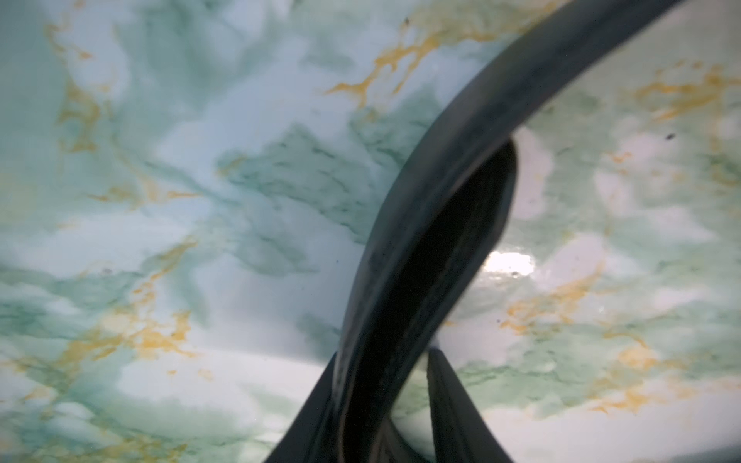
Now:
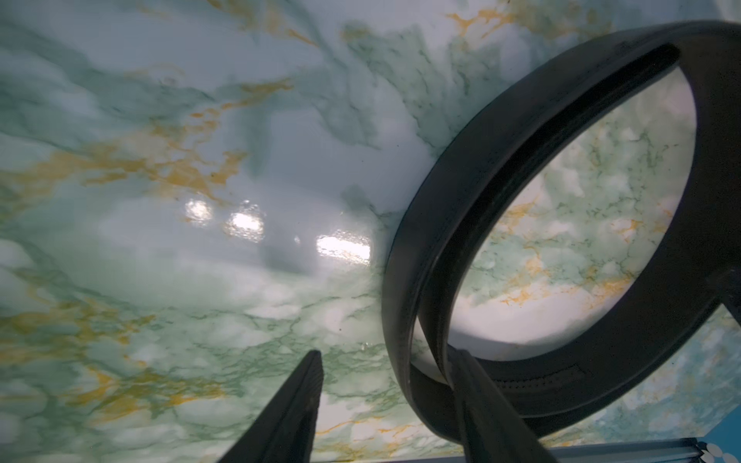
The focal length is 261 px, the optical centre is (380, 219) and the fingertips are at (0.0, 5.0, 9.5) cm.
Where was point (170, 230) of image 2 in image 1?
[165, 382]
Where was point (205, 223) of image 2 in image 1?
[187, 372]
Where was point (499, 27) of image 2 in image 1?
[418, 64]
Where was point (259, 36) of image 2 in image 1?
[148, 208]
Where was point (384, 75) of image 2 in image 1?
[283, 194]
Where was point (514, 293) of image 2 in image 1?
[612, 397]
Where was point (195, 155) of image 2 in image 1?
[152, 322]
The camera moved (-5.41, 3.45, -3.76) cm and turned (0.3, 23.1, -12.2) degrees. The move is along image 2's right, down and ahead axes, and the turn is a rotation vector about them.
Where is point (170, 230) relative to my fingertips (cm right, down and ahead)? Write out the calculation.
In image 1: (165, 382)
Lens distortion: small
Corrected for the turn = (165, 382) rotated by (-0.3, -23.1, 12.2) degrees = (-195, 404)
Parallax in x = -195 - 170 = -365 px
Pixels from centre = -195 - 380 = -575 px
Depth = (focal length * move right - pixels from centre * move ahead) / parallax = (261 * (-5.41) - (-575) * (-3.76)) / (-365) = (-1412.01 - 2162) / (-365) = -3574.01 / (-365) = 9.8 cm
Right of the camera = (x - centre x) * depth / focal length = (170 - 380) * 9.8 / 261 = -7.9 cm
Down from the camera = (y - centre y) * depth / focal length = (230 - 219) * 9.8 / 261 = 0.4 cm
From the fingertips = (right, down, depth) - fingertips = (-7.9, 0.4, 9.8) - (0.0, 5.0, 9.5) = (-7.9, -4.6, 0.3) cm
Would closing now pinch that exact spot? no
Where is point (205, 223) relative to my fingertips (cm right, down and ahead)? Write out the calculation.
In image 1: (187, 372)
Lens distortion: small
Corrected for the turn = (187, 372) rotated by (-0.3, -23.1, 12.2) degrees = (-126, 384)
Parallax in x = -126 - 205 = -331 px
Pixels from centre = -126 - 380 = -506 px
Depth = (focal length * move right - pixels from centre * move ahead) / parallax = (261 * (-5.41) - (-506) * (-3.76)) / (-331) = (-1412.01 - 1902.56) / (-331) = -3314.57 / (-331) = 10.0 cm
Right of the camera = (x - centre x) * depth / focal length = (205 - 380) * 10.0 / 261 = -6.7 cm
Down from the camera = (y - centre y) * depth / focal length = (223 - 219) * 10.0 / 261 = 0.2 cm
From the fingertips = (right, down, depth) - fingertips = (-6.7, 0.2, 10.0) - (0.0, 5.0, 9.5) = (-6.7, -4.8, 0.5) cm
Would closing now pinch that exact spot? no
